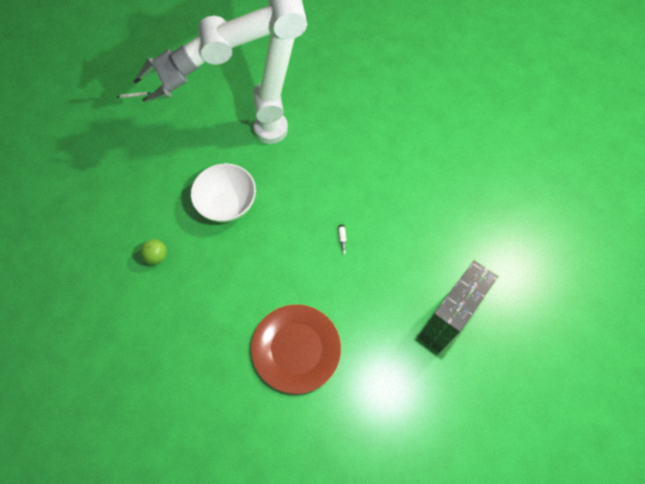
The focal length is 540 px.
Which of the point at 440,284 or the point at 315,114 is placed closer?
the point at 440,284

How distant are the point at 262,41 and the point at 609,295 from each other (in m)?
1.285

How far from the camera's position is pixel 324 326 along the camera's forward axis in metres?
1.391

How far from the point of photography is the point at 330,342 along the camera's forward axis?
1376 millimetres

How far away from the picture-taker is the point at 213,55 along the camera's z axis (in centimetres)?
132.8

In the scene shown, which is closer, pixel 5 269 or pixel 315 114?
pixel 5 269

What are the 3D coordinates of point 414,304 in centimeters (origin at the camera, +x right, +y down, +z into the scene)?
(23.8, 16.4, 143.3)

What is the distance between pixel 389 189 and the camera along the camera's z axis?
1573mm

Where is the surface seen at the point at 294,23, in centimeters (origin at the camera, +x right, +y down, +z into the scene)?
(-6.5, -49.9, 123.6)

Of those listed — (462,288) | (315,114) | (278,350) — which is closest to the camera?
(462,288)

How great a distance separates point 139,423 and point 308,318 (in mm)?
491

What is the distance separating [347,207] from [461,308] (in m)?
0.472

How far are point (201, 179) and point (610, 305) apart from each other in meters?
1.137

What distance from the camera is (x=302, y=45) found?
1.794 meters

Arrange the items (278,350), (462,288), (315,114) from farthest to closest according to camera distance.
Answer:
(315,114) → (278,350) → (462,288)

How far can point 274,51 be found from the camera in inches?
52.23

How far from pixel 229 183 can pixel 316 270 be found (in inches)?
14.34

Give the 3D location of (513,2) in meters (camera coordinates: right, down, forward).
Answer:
(0.644, -0.808, 1.877)

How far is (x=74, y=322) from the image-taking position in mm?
1395

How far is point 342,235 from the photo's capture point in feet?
4.896

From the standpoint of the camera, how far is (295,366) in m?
1.356

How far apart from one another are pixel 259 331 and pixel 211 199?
422 mm
